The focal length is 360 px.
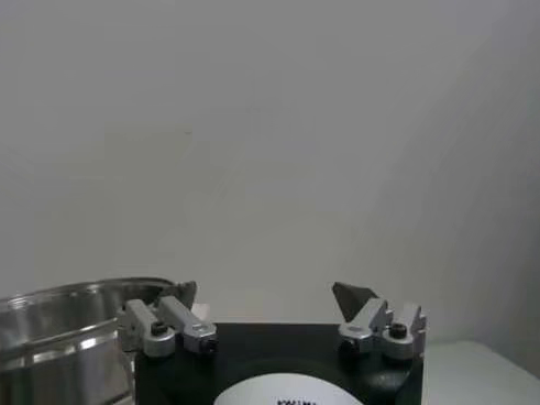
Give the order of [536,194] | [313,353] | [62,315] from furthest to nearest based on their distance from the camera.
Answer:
[536,194], [62,315], [313,353]

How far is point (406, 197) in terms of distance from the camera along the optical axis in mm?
726

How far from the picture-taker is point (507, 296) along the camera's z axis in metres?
0.746

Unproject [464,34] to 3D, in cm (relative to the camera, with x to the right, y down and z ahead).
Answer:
(38.3, -33.1, 73.0)

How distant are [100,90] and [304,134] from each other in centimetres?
40.2

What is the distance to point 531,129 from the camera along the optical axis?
74.6 centimetres

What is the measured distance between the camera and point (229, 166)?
69.3cm

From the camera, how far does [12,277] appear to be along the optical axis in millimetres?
660

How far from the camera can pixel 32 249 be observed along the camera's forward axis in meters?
0.664

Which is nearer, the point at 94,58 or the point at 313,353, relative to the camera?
the point at 313,353

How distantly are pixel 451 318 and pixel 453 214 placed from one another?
0.687 ft

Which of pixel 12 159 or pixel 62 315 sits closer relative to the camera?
pixel 62 315

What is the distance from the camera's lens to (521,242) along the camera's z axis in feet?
2.453

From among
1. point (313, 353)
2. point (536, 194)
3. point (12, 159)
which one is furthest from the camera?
point (536, 194)

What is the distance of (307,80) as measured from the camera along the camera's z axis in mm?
702

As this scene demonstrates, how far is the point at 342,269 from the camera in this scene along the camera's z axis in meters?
0.714

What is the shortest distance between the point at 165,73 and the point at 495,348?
85.1 cm

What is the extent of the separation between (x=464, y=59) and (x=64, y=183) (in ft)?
2.693

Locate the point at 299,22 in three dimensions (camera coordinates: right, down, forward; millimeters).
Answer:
(56, -348, 700)

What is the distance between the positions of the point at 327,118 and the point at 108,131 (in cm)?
42.4

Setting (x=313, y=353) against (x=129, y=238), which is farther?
(x=129, y=238)

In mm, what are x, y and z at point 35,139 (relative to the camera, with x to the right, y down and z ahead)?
(-453, -122, 666)

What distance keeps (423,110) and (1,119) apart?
823mm
